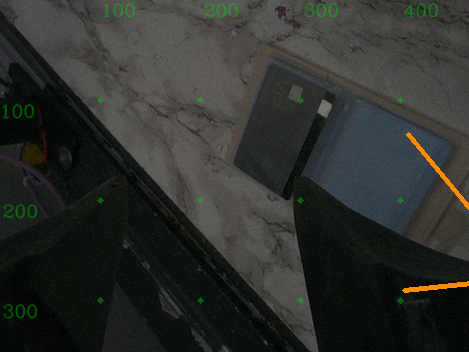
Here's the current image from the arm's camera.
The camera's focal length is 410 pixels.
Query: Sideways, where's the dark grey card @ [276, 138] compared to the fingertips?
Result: Right 4.3 cm
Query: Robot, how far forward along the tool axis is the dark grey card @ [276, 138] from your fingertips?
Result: 10.5 cm
